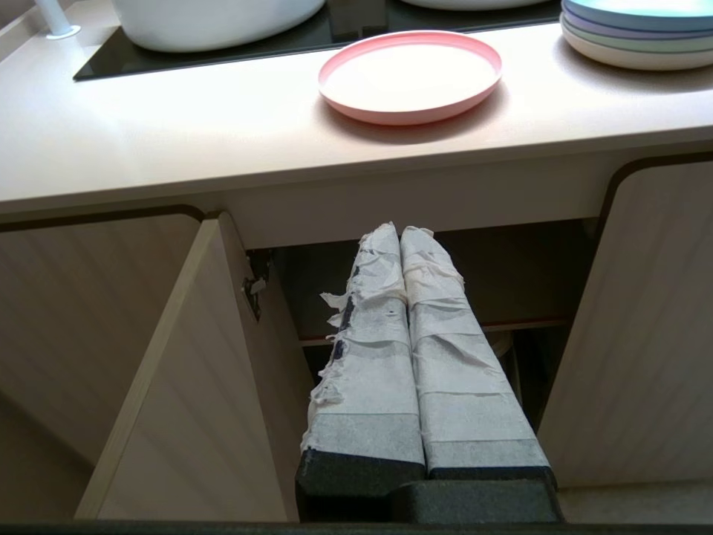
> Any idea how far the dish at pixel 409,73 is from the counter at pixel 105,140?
Approximately 35.3 cm.
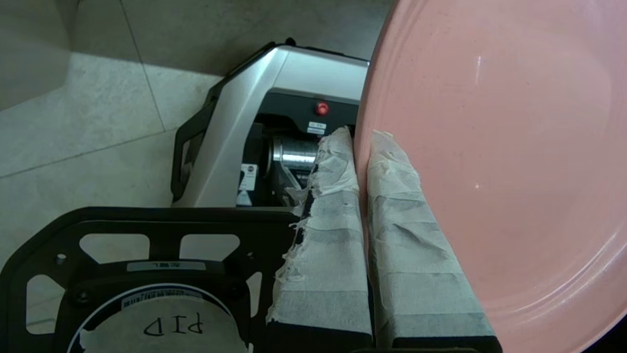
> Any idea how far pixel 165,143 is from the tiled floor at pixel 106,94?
Approximately 17.3 cm.
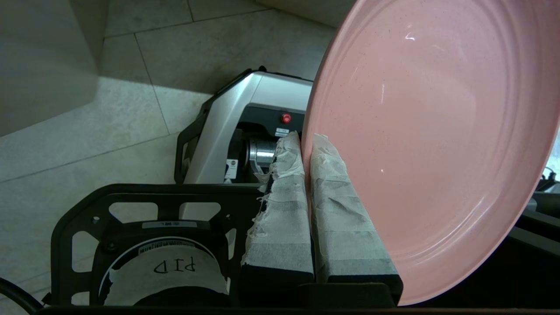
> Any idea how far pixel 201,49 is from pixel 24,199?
Approximately 72.1 cm.
